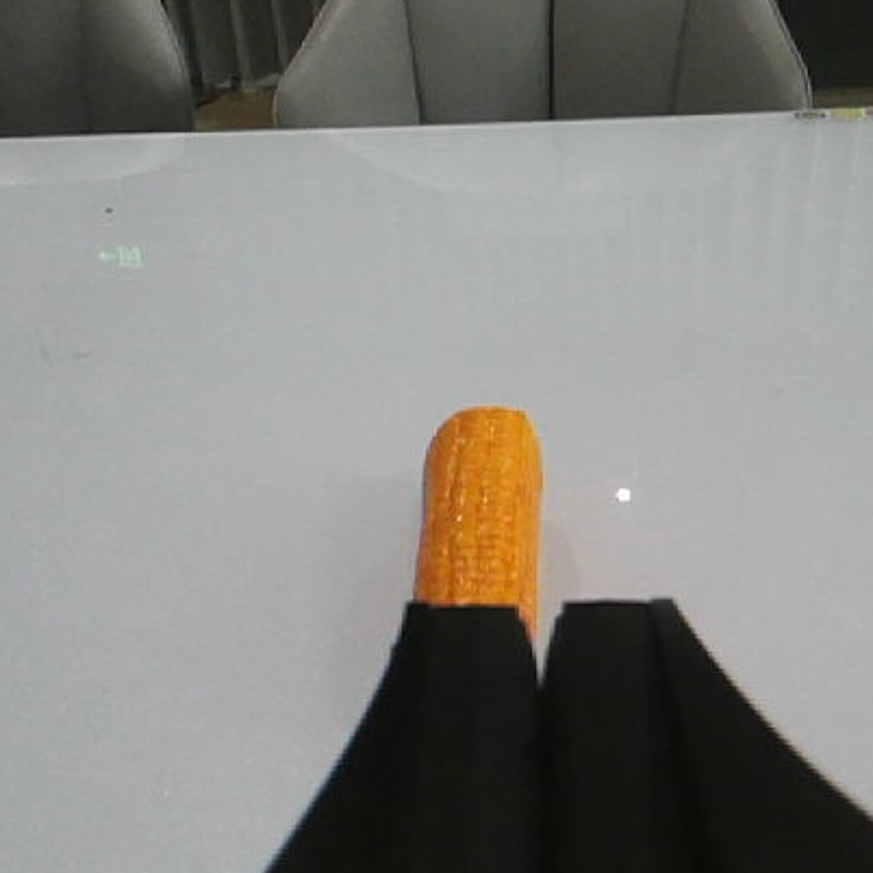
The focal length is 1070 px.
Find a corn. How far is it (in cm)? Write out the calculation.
Pixel: (476, 559)
Endpoints: (424, 511), (536, 521)
Apparent size = √((536 - 424)² + (521 - 511)²) = 112 px
Physical size ≈ 3.8 cm
Depth = focal length × physical size / apparent size = 1070 × 3.8 / 112 = 36.3 cm
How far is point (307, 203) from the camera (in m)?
0.73
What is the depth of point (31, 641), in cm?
36.5
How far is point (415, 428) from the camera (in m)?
0.47
